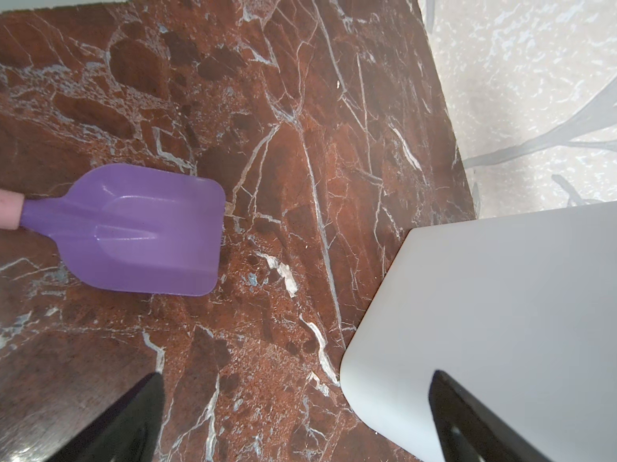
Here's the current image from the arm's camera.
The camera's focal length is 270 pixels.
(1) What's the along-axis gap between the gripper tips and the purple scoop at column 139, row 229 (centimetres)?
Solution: 9.0 centimetres
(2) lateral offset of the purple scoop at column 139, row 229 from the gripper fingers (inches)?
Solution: left by 3.8 inches
